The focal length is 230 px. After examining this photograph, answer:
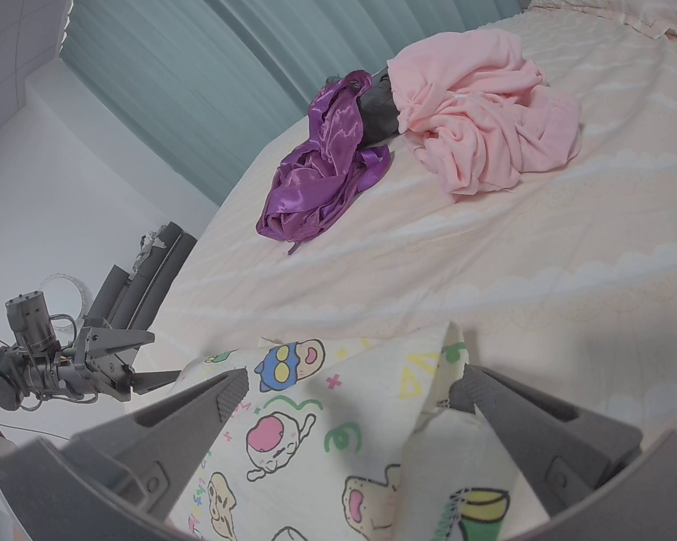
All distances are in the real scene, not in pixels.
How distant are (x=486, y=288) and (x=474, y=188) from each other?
81mm

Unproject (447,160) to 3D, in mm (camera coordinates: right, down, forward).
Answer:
(85, -86, 156)

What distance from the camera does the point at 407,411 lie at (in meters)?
0.084

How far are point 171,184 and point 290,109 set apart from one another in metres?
1.482

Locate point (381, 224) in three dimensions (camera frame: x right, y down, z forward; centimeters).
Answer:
(4.3, -4.6, 22.3)

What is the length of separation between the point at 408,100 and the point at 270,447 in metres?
0.303

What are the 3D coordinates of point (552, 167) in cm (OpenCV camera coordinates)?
(16.4, -7.8, 12.2)

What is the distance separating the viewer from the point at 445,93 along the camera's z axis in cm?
14.5

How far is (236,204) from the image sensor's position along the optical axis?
2.428 feet

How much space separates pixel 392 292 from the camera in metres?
0.169

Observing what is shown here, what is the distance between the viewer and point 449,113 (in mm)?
149

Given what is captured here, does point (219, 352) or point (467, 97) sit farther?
point (219, 352)

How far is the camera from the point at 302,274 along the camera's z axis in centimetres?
26.3

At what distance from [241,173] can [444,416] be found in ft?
7.430

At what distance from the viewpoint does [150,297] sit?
5.489ft

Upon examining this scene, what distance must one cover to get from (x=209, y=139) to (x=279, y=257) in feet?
6.507

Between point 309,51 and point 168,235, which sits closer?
point 309,51

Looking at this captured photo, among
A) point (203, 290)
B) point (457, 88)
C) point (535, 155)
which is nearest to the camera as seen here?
point (535, 155)

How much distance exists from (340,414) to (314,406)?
0.057 ft

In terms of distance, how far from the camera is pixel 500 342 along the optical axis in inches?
4.18

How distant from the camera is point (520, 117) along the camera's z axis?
5.67 inches

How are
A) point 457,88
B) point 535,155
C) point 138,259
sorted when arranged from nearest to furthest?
point 535,155
point 457,88
point 138,259

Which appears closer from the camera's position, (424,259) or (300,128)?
(424,259)
